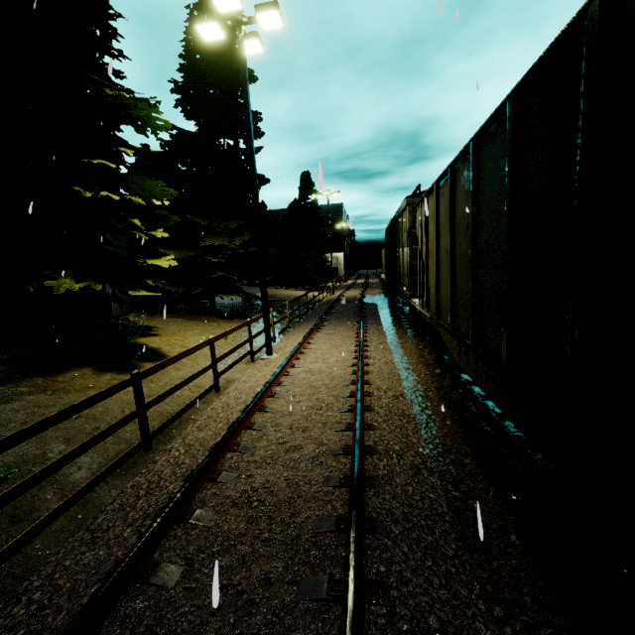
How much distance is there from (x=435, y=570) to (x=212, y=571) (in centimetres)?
207

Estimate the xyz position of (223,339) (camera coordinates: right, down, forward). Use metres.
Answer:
(-3.62, 0.86, 12.27)

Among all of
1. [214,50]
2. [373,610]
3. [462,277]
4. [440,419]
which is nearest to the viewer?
[373,610]

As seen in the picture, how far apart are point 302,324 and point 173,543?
13.0 meters

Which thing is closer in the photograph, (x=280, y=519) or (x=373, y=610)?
(x=373, y=610)

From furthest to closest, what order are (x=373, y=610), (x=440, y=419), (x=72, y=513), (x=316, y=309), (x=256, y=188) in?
(x=316, y=309), (x=256, y=188), (x=440, y=419), (x=72, y=513), (x=373, y=610)

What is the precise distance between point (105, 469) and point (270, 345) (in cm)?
621

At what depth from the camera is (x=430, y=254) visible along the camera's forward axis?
24.9ft

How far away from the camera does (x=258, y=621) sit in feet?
8.33

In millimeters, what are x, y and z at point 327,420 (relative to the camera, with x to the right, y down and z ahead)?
(190, 1876, 5801)

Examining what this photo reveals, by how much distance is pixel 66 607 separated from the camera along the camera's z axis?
274 centimetres

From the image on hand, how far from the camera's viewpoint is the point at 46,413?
18.2ft

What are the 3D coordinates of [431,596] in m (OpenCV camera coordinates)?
(0.95, 2.34, 2.66)

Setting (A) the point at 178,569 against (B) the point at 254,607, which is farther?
(A) the point at 178,569

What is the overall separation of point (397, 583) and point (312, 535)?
943mm

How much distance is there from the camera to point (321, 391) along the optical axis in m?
7.17

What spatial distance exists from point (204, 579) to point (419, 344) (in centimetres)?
898

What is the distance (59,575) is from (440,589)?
362 centimetres

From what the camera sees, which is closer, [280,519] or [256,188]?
[280,519]

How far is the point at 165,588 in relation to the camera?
2850 mm

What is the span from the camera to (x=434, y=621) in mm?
2475

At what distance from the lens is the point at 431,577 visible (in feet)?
9.27

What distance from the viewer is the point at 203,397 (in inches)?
288
